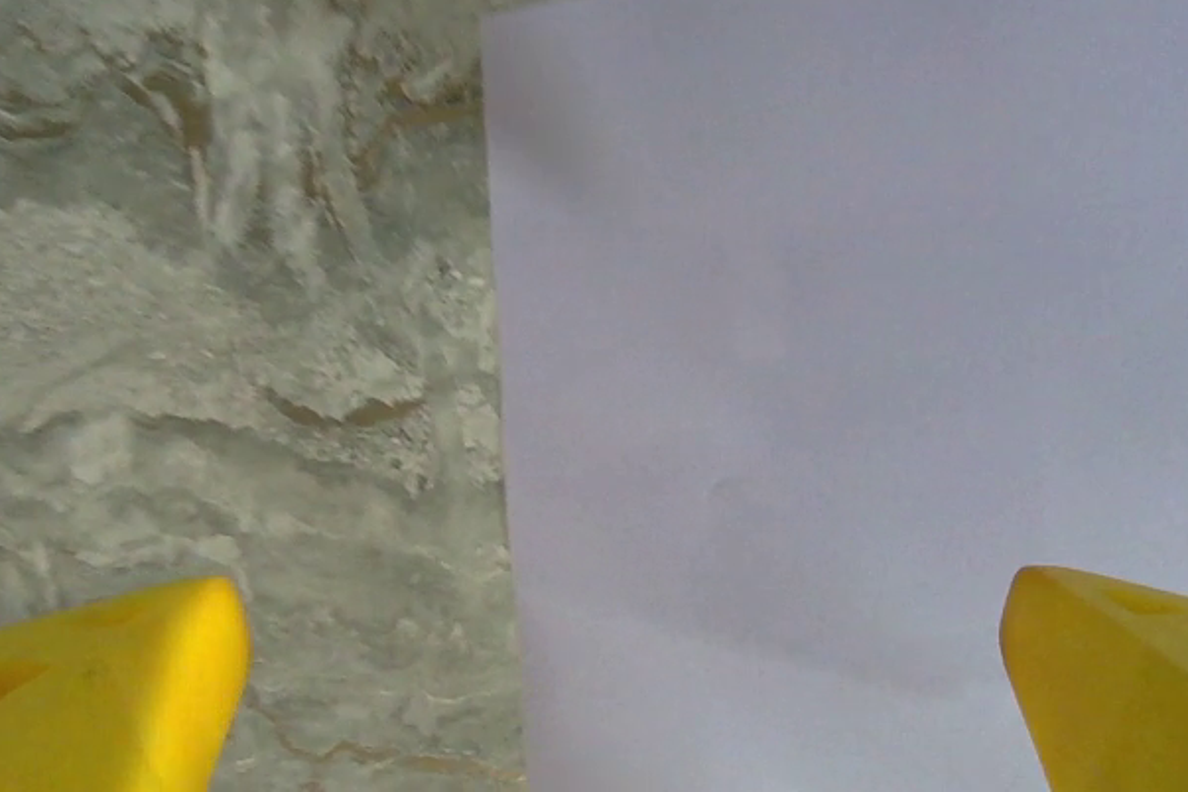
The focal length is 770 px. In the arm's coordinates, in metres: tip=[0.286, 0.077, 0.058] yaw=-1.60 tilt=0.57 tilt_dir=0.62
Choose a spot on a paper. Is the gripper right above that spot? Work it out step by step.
Paper: pixel (873, 221)
Going straight down, the gripper lands at: (717, 523)
Offset right in the image ≈ 0.027 m
Offset up in the image ≈ 0.051 m
Image right, in the arm's axes = (cos(yaw), sin(yaw)) = (cos(-1.60), sin(-1.60)) = (-0.029, -1.000)
Image up, in the arm's axes = (-sin(yaw), cos(yaw)) = (1.000, -0.029)
Move = offset right · image right + offset up · image up = 0.027 · (-0.029, -1.000) + 0.051 · (1.000, -0.029) = (0.050, -0.028) m
Target = tip + move = (0.286, 0.077) + (0.050, -0.028) = (0.336, 0.049) m
Length of the move = √(0.050² + (-0.028)²) = 0.057 m
Lined up (within 0.02 m)? 0.057 ≥ 0.02, so no
